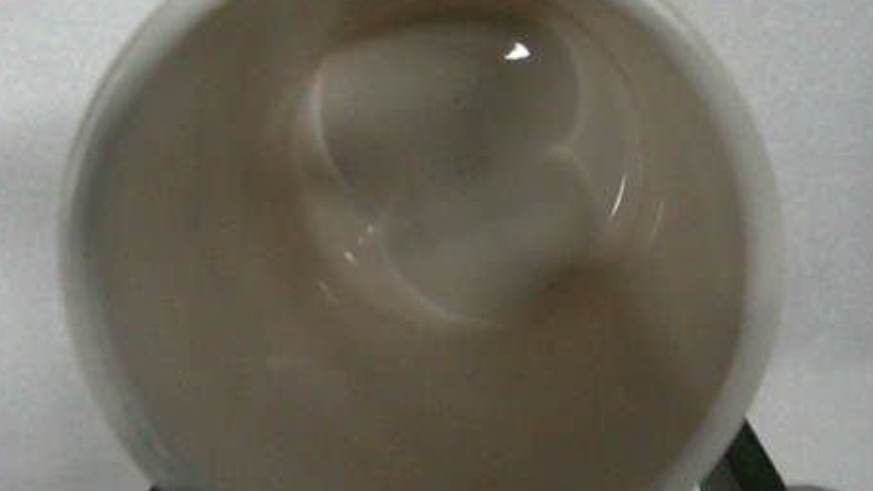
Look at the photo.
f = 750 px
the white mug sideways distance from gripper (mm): left: 15
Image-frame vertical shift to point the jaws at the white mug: up
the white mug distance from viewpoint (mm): 179
